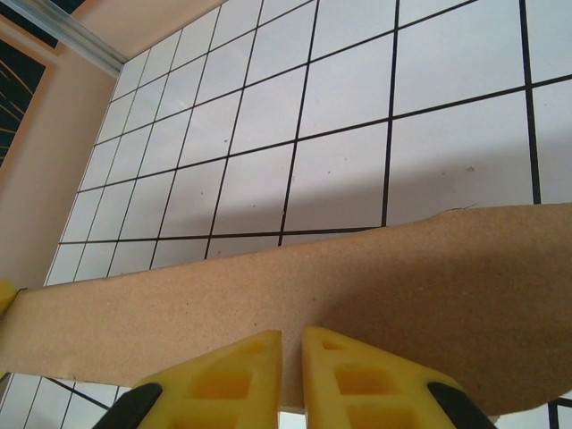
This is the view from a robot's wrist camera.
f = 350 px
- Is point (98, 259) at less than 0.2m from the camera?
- no
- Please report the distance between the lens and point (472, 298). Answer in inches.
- approx. 3.1in
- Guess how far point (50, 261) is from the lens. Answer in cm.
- approx. 65.0cm
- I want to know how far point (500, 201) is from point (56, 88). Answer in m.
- approx. 0.804m
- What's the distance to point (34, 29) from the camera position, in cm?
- approx. 68.2cm
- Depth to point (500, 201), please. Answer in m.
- approx. 0.231m
